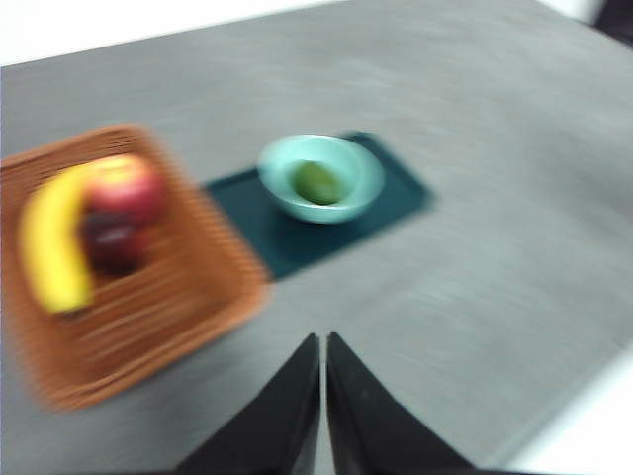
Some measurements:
[request] For the avocado at (x=316, y=182) and pixel (x=220, y=437), which is farther from the camera?
[reply] avocado at (x=316, y=182)
[request] Tell me the distance from the viewpoint to pixel (x=274, y=42). Measure in cm. Just the number.
[reply] 77.9
[request] What's the range from the camera to pixel (x=351, y=273), in cm? Just the number.
[reply] 49.1
[request] Guess how far pixel (x=279, y=248) is from the lens. Measure in cm. Just the number.
[reply] 49.9
[request] Which is nearest the camera out of pixel (x=339, y=121) and pixel (x=326, y=20)?
[reply] pixel (x=339, y=121)
[request] From where this photo was taken, how far away is pixel (x=427, y=162), in cm? Just the number.
[reply] 61.9
